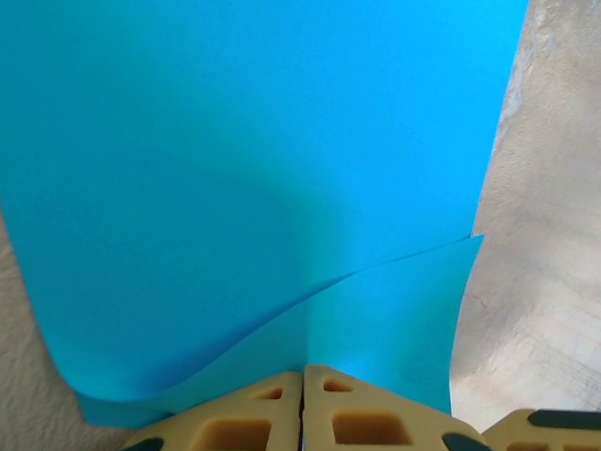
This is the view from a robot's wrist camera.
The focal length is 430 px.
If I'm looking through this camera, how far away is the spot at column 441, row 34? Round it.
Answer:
Roughly 8 cm.
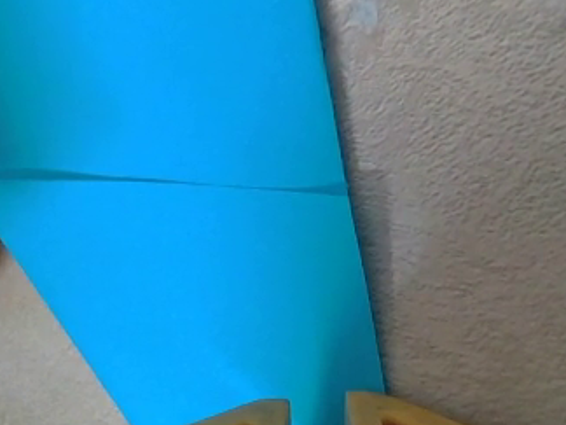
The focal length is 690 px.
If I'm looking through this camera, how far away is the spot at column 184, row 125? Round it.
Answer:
Roughly 10 cm.
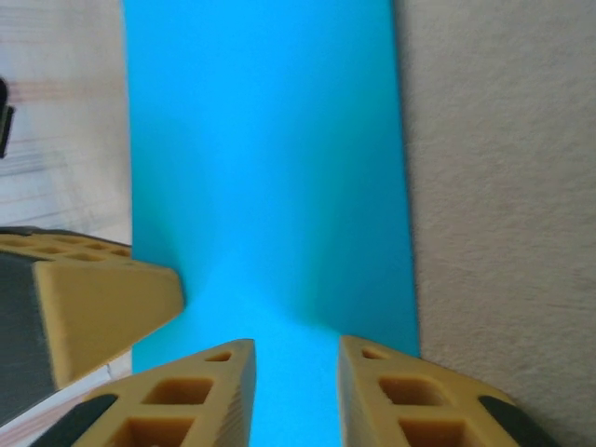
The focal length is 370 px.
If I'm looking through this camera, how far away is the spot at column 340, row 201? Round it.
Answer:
Roughly 8 cm.
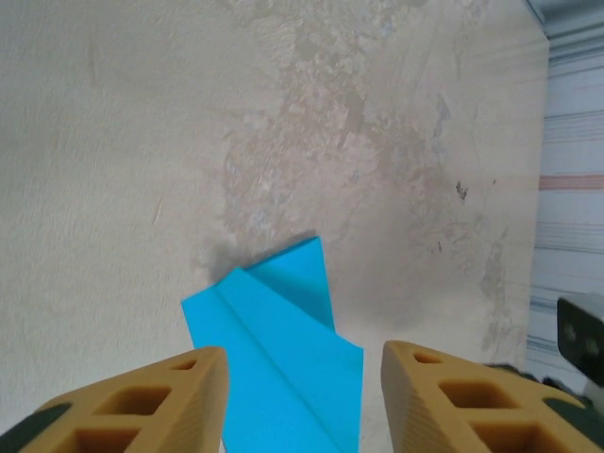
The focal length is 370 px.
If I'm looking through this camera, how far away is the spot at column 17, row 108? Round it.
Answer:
Roughly 13 cm.
